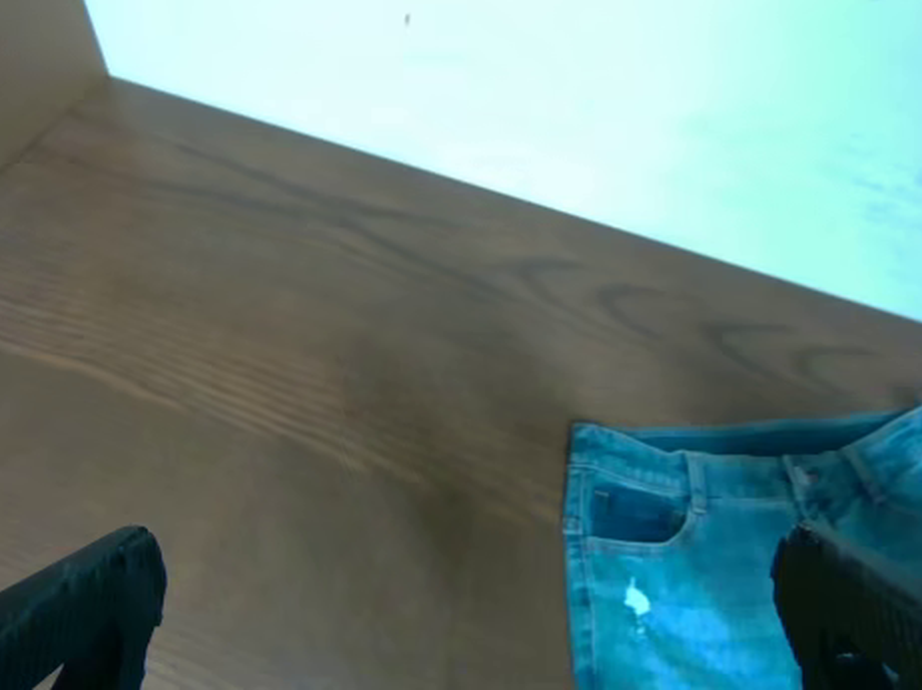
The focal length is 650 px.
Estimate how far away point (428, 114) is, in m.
0.654
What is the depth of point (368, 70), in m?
0.632
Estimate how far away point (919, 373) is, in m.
0.644
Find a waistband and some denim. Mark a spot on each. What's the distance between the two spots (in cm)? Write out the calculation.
Waistband: at (743, 461), depth: about 55.8 cm
Denim: at (687, 497), depth: about 53.2 cm
Offset in the image plane: about 6.2 cm
Depth offset = 55.8 - 53.2 = 2.6 cm
Total distance = sqrt(offset in the image plane^2 + depth offset^2) = sqrt(6.2^2 + 2.6^2) = 6.7 cm
